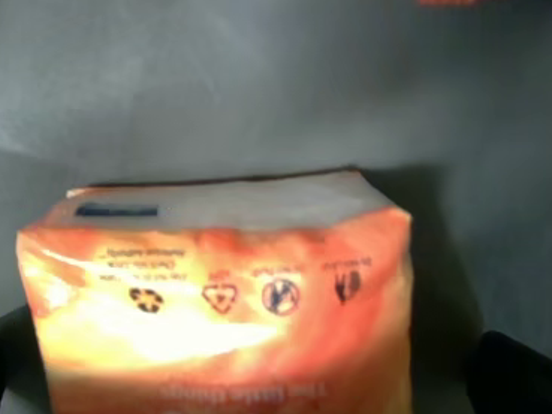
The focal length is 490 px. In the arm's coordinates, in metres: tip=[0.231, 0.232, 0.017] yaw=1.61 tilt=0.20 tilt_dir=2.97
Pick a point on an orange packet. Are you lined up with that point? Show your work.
Orange packet: at (217, 329)
Going straight down, the gripper lands at: (228, 359)
Error right in the picture ≈ -0.002 m
Error up in the picture ≈ 0.020 m
Picture right, in the arm's axes = (cos(yaw), sin(yaw)) = (cos(1.61), sin(1.61)) = (-0.039, 0.999)
Picture up, in the arm's axes = (-sin(yaw), cos(yaw)) = (-0.999, -0.039)
Move = error right · picture right + error up · picture up = -0.002 · (-0.039, 0.999) + 0.020 · (-0.999, -0.039) = (-0.020, -0.003) m
Target = tip + move = (0.231, 0.232) + (-0.020, -0.003) = (0.211, 0.229) m
Length of the move = √((-0.020)² + (-0.003)²) = 0.02022 m
Lined up (within 0.02 m)? 0.02022 ≥ 0.02, so no
